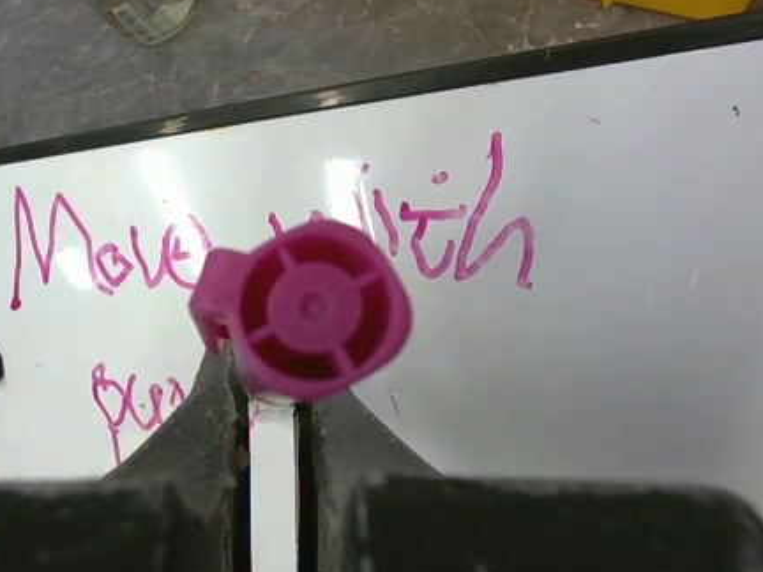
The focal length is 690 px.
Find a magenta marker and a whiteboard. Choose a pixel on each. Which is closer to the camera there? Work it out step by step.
Magenta marker: at (311, 311), depth ≈ 6.6 cm
Whiteboard: at (633, 316), depth ≈ 15.2 cm
Comparison: 6.6 < 15.2
Answer: magenta marker
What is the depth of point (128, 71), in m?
0.468
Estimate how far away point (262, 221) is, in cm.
19.1
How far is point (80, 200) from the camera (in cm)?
21.9
